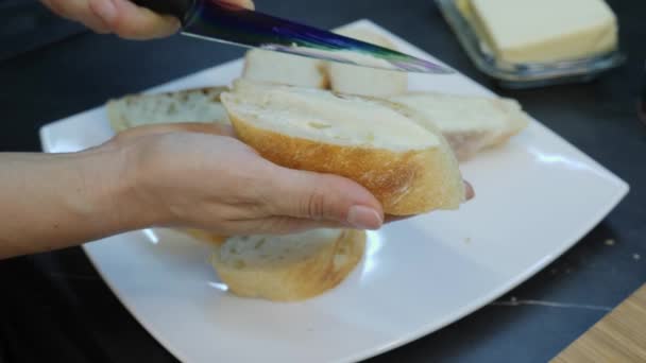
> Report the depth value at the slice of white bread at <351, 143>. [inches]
Around 18.6 in.
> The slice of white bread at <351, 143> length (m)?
Around 0.125 m.
